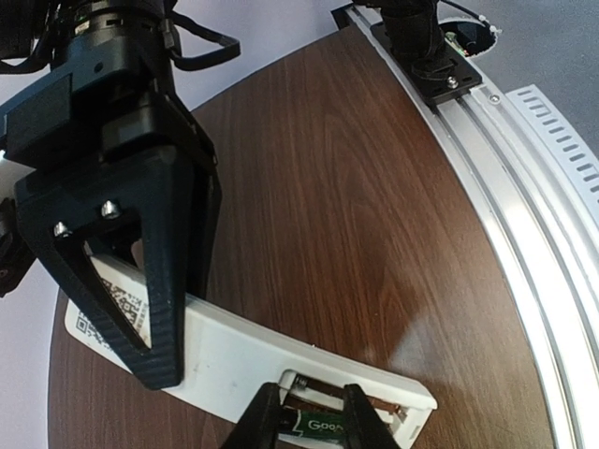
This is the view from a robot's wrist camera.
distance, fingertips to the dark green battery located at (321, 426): 1.6 cm
